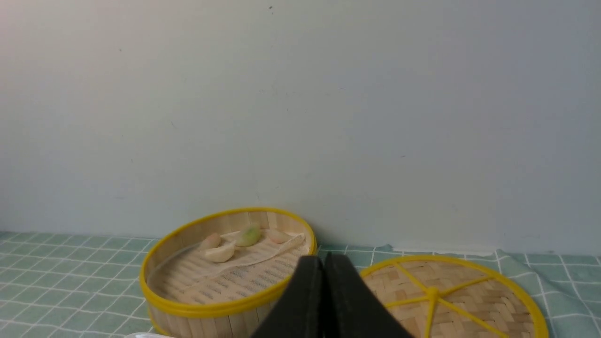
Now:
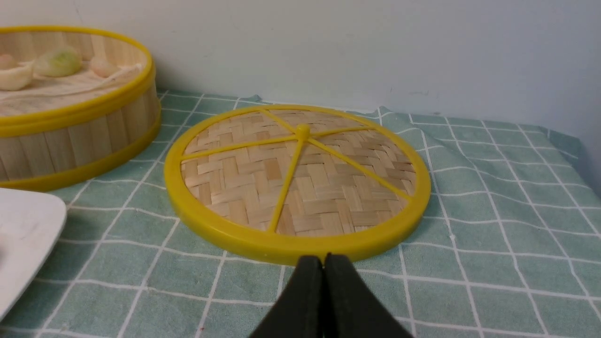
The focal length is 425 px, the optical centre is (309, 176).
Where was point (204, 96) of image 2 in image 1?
[347, 248]
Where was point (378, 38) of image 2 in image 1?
[486, 198]
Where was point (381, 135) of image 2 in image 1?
[500, 284]
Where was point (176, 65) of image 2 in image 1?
[326, 226]
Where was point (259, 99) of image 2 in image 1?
[390, 248]
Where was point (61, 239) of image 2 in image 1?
out of view
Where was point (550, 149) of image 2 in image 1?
out of view
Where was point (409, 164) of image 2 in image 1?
[527, 314]
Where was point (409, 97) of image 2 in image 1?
[522, 240]
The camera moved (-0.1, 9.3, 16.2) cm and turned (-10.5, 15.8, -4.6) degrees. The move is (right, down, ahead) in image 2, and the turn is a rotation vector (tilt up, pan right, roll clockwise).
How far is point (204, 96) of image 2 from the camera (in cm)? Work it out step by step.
In image 1: (347, 248)
Lens distortion: small
Corrected for the turn = (347, 248) rotated by (10.5, -15.8, 4.6) degrees = (226, 168)
Disparity in y = 168 - 96 = 72 px
Pixels from centre = 168 - 176 = -8 px
Depth = (focal length * move down - pixels from centre * move ahead) / disparity = (425 * 9.3 - (-8) * 16.2) / 72 = (3952.5 - (-129.6)) / 72 = 4082.1 / 72 = 56.7 cm
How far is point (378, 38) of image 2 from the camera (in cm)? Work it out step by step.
In image 1: (486, 198)
Lens distortion: small
Corrected for the turn = (486, 198) rotated by (10.5, -15.8, 4.6) degrees = (361, 129)
Disparity in y = 129 - 38 = 91 px
Pixels from centre = 129 - 176 = -47 px
Depth = (focal length * move down - pixels from centre * move ahead) / disparity = (425 * 9.3 - (-47) * 16.2) / 91 = (3952.5 - (-761.4)) / 91 = 4713.9 / 91 = 51.8 cm
